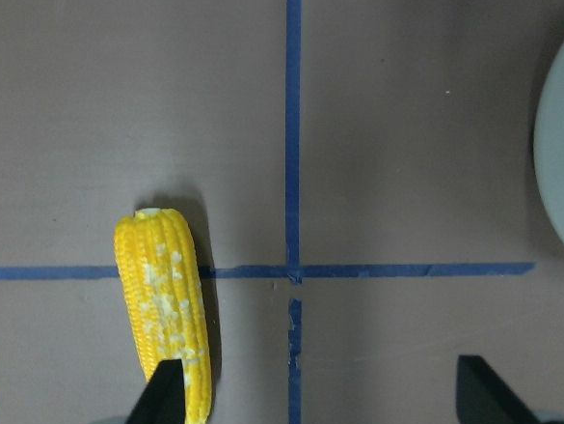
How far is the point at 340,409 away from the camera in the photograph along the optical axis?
12.84 inches

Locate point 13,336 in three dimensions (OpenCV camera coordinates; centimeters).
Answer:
(-18.4, 8.5, 30.6)

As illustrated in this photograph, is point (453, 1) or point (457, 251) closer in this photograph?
point (453, 1)

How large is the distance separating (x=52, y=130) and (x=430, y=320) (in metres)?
0.283

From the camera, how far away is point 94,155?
286mm

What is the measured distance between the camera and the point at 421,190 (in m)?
0.299

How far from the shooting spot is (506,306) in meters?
0.316

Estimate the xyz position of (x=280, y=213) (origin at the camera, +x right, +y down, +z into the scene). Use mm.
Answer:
(-1, 1, 298)

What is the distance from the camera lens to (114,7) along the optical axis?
0.270m

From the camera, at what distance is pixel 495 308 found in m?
0.316

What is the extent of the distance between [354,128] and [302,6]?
8.2 cm

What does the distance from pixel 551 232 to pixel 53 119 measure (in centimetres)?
34.0

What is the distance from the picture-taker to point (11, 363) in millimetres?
310

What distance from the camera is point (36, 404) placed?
1.037 feet

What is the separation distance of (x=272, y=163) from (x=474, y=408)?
0.193 metres

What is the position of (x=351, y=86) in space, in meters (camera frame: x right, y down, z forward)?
(0.044, -0.080, 0.284)

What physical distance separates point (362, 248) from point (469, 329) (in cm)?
9.9

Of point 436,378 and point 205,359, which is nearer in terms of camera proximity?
point 205,359

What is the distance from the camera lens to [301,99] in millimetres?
285

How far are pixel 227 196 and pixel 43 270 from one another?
133mm

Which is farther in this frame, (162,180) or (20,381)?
(20,381)
